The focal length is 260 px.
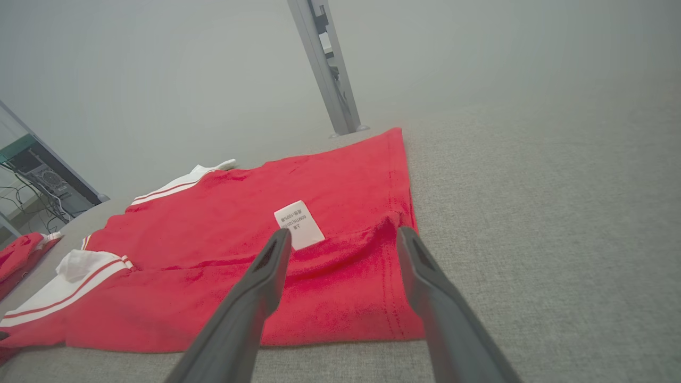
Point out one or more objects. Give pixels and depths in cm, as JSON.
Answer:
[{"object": "wall", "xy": [159, 63], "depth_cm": 60.5}, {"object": "post", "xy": [327, 68], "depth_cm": 57.2}]

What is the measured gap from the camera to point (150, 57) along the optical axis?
23.52 inches

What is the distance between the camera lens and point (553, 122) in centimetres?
24.2

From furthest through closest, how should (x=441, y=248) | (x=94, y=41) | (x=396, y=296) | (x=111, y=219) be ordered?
1. (x=94, y=41)
2. (x=111, y=219)
3. (x=441, y=248)
4. (x=396, y=296)

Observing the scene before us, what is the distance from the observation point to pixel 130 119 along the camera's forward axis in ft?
2.363

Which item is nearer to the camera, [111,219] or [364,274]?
[364,274]

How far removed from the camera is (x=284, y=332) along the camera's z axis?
15.6 centimetres

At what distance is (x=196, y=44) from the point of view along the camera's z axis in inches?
22.32

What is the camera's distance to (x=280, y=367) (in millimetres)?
148

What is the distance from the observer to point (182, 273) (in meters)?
0.212

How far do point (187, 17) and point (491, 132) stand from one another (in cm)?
63.6

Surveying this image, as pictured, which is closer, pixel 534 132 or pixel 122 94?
pixel 534 132

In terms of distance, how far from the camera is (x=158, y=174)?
847 mm

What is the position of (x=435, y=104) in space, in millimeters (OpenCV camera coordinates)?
(215, -245, 588)

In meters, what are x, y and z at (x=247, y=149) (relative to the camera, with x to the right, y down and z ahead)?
(-0.261, -0.180, 0.735)

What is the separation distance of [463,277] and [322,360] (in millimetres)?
93

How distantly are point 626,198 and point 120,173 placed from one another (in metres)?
1.170
